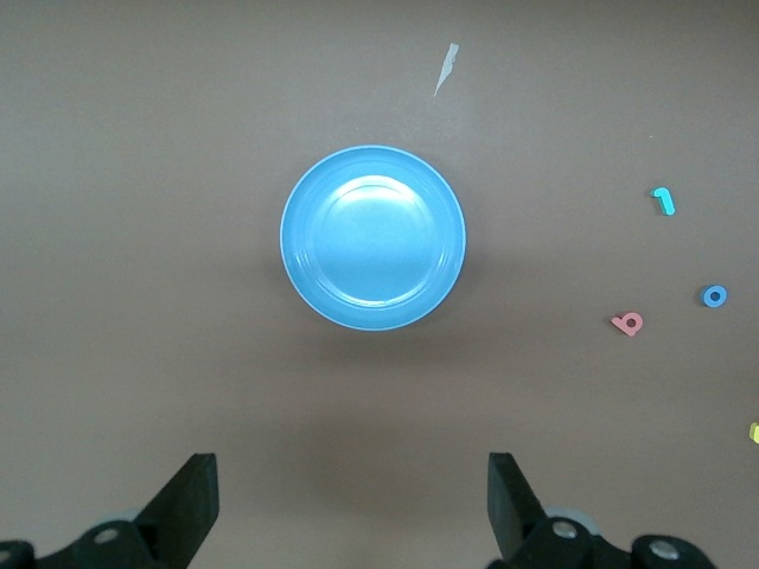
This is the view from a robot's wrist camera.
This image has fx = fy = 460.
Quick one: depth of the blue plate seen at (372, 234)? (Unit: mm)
509 mm

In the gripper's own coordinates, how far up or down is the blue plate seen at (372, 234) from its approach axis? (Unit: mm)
93 mm up

